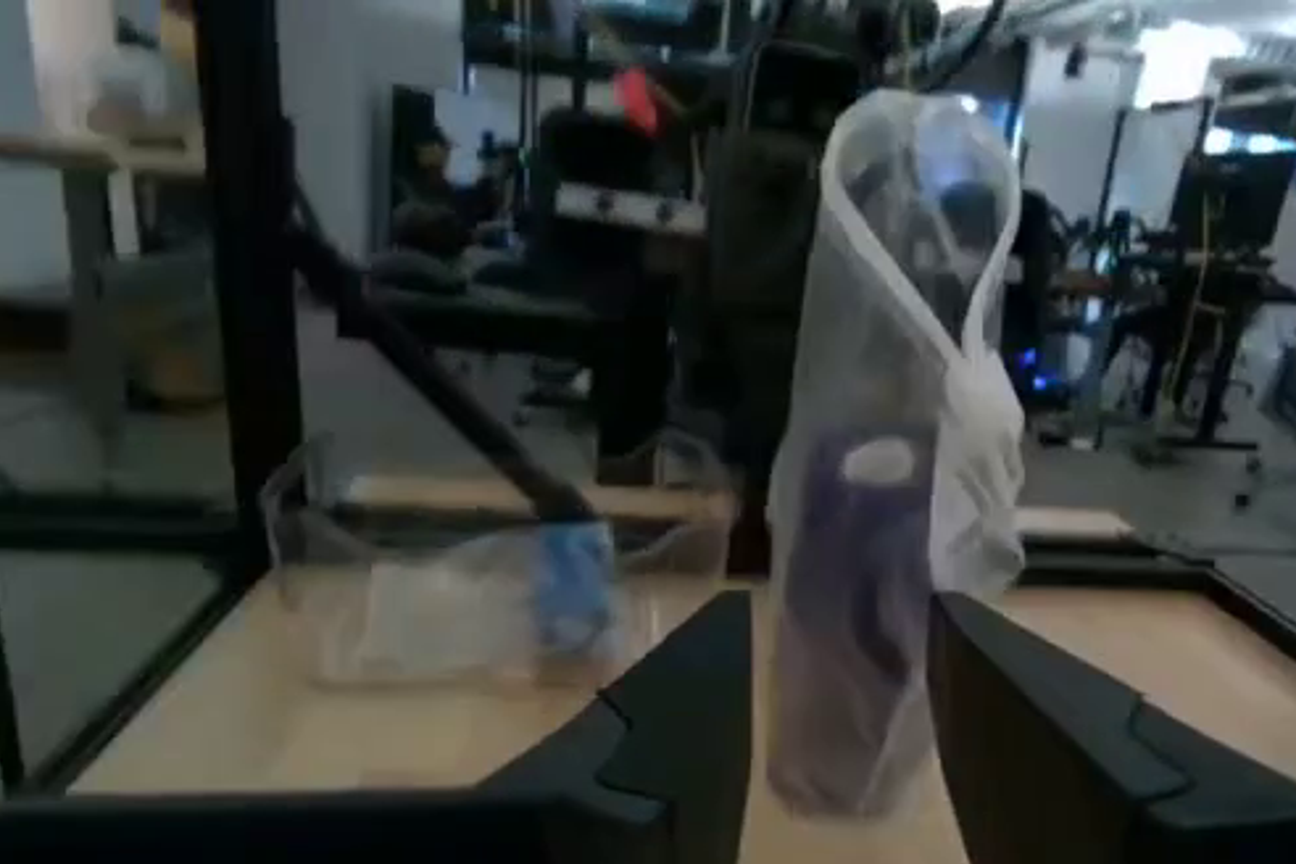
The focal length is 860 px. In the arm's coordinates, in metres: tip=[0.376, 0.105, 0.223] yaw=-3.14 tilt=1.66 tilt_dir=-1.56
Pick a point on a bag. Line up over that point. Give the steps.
Bag: pixel (899, 464)
Where the gripper would land: below the image
Error right in the image ≈ 0.013 m
Error up in the image ≈ 0.043 m
Image right, in the arm's axes = (cos(yaw), sin(yaw)) = (cos(-3.14), sin(-3.14)) = (-1.000, -0.002)
Image up, in the arm's axes = (-sin(yaw), cos(yaw)) = (0.002, -1.000)
Move = error right · image right + error up · image up = 0.013 · (-1.000, -0.002) + 0.043 · (0.002, -1.000) = (-0.013, -0.043) m
New position = tip + move = (0.376, 0.105) + (-0.013, -0.043) = (0.363, 0.062) m
Length of the move = √((-0.013)² + (-0.043)²) = 0.045 m
Lined up to begin with (within 0.02 m)? 0.045 ≥ 0.02, so no
